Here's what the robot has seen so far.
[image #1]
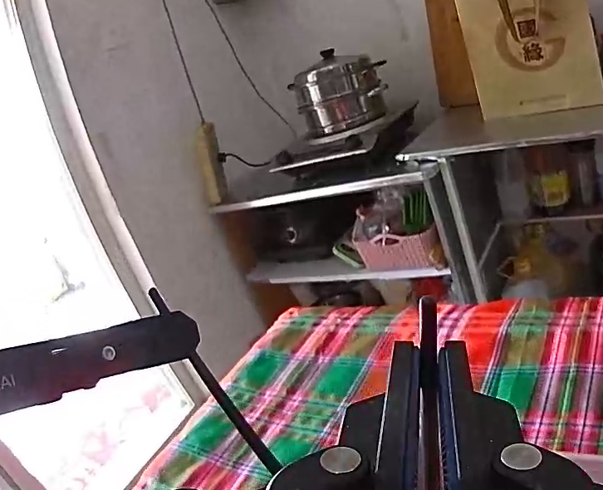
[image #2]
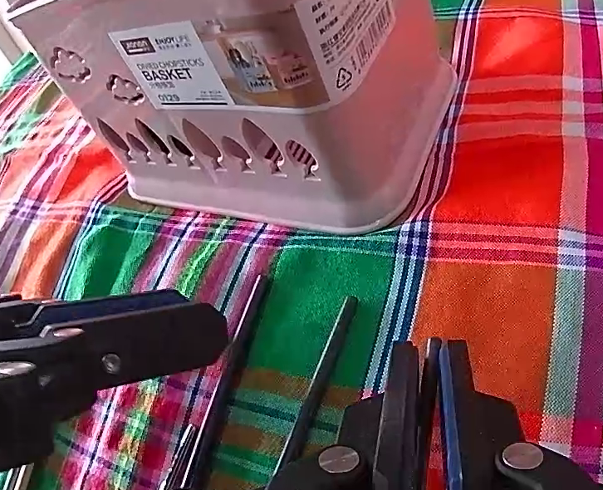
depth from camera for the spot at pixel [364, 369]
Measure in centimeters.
15
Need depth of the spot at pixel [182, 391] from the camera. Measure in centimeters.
17
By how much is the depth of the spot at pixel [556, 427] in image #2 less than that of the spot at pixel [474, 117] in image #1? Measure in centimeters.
114
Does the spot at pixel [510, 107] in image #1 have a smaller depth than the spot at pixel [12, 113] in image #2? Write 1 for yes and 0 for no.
0
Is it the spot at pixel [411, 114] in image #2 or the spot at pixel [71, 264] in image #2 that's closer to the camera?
spot at pixel [411, 114] in image #2
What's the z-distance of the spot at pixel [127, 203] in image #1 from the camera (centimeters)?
135
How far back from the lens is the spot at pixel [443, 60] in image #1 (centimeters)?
139
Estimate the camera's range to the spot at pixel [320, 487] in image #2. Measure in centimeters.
7
